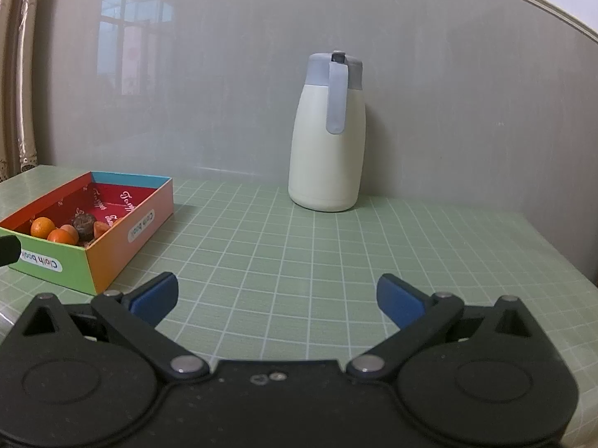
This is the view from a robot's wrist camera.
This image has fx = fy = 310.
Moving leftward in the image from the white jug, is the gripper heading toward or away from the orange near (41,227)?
Toward
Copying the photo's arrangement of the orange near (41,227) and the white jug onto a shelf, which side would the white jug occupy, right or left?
Right
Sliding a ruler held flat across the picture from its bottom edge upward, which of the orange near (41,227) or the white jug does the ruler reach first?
The orange
